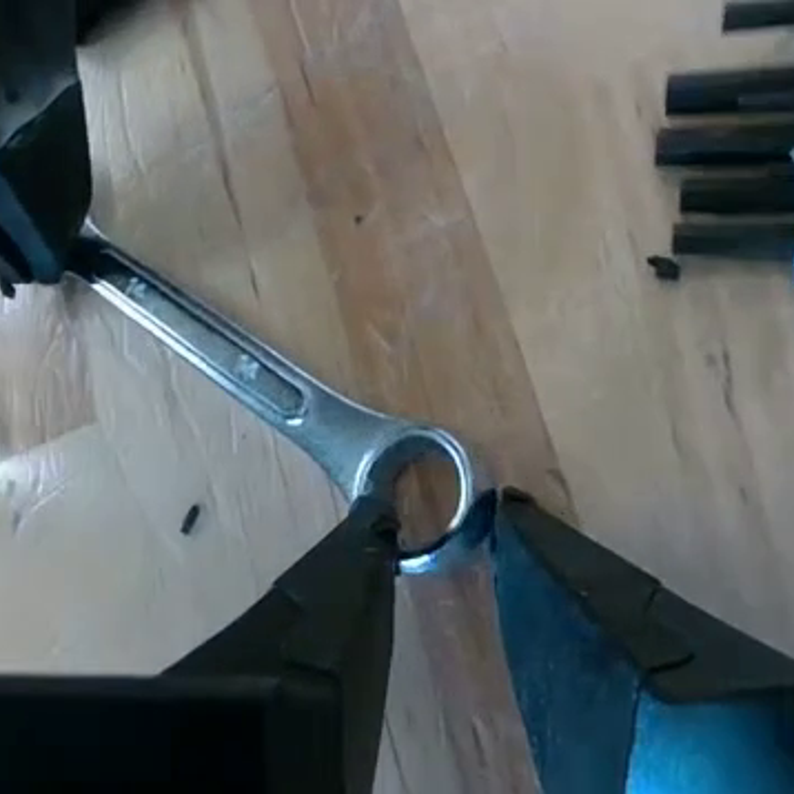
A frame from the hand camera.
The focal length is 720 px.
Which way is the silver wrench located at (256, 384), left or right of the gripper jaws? To bring the tool in line with the silver wrench located at (256, 384), nudge it left.
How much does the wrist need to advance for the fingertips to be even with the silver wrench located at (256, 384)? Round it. Along the tool axis, the silver wrench located at (256, 384) sits beyond the tool tip by 2 cm.
